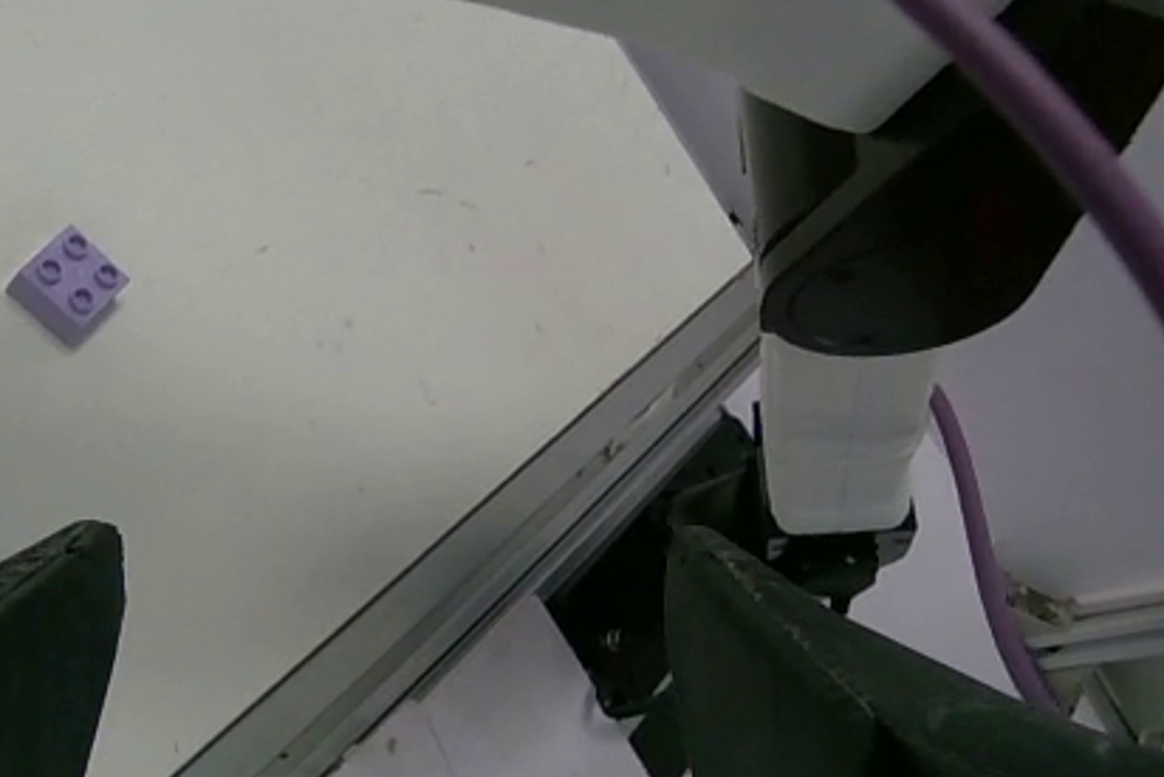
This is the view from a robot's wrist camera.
Planning a pinch grasp on the smooth lavender plastic brick at (69, 283): how wide is it? In meters, please. Answer in JSON. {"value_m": 0.033}
Guess how far the smooth lavender plastic brick at (69, 283) is from the lens. In meters, please. Answer in JSON. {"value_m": 0.426}
